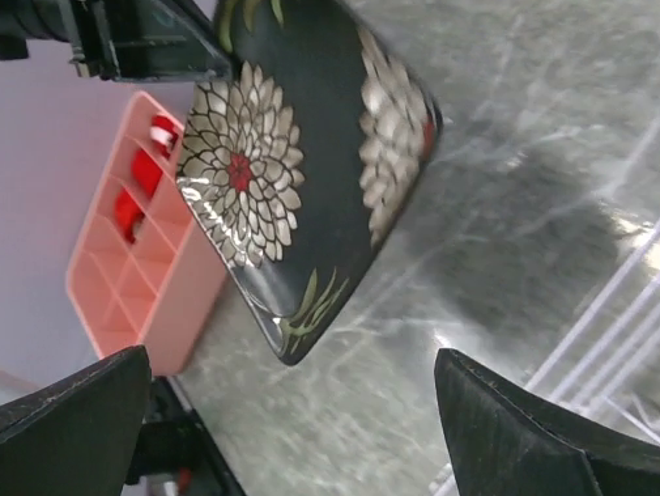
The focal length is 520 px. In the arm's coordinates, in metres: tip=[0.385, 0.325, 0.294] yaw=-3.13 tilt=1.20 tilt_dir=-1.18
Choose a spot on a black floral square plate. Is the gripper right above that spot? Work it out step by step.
Black floral square plate: at (305, 152)
Spot straight below the gripper: (588, 372)
Error right in the picture ≈ -0.086 m
Error up in the picture ≈ 0.123 m
Picture right, in the arm's axes = (cos(yaw), sin(yaw)) = (cos(-3.13), sin(-3.13)) = (-1.000, -0.012)
Picture up, in the arm's axes = (-sin(yaw), cos(yaw)) = (0.012, -1.000)
Move = error right × picture right + error up × picture up = -0.086 × (-1.000, -0.012) + 0.123 × (0.012, -1.000) = (0.087, -0.122) m
Target = tip + move = (0.385, 0.325) + (0.087, -0.122) = (0.472, 0.203) m
Length of the move = √(0.087² + (-0.122)²) = 0.150 m
Lined up (within 0.02 m)? 0.150 ≥ 0.02, so no
